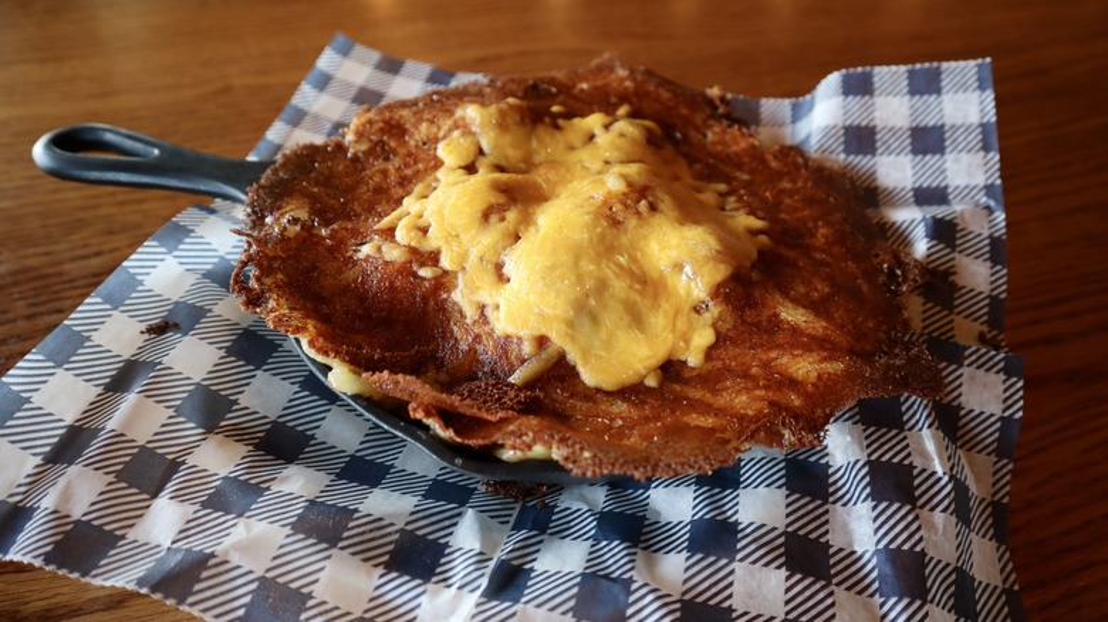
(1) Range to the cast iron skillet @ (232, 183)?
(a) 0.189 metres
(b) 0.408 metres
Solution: b
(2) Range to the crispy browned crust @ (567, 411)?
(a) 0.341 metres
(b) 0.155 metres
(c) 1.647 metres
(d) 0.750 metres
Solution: a
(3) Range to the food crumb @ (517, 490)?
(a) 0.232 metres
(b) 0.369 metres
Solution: b
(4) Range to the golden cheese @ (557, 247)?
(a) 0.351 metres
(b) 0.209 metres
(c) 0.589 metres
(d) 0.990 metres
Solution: a
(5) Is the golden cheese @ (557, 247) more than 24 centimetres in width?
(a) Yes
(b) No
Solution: b
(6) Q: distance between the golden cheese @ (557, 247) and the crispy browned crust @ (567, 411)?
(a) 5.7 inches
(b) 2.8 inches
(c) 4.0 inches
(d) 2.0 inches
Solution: d
